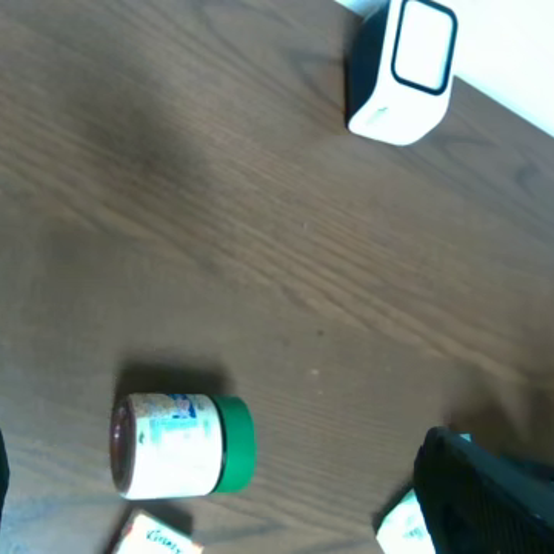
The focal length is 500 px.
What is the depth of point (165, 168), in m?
0.419
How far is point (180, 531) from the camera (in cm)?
36.7
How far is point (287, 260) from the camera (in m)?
0.452
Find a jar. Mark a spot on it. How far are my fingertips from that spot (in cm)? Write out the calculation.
Where the fingertips would meet: at (203, 454), depth ≈ 9.5 cm
Jar: at (180, 447), depth ≈ 31.0 cm
Forward = object depth - fingertip depth = 31.0 - 9.5 = 21.5 cm
Right of the fingertips ≈ -1.6 cm
Down from the fingertips ≈ 7.1 cm
Total distance = sqrt(forward^2 + right^2 + down^2) = sqrt(21.5^2 + (-1.6)^2 + 7.1^2) = 22.7 cm
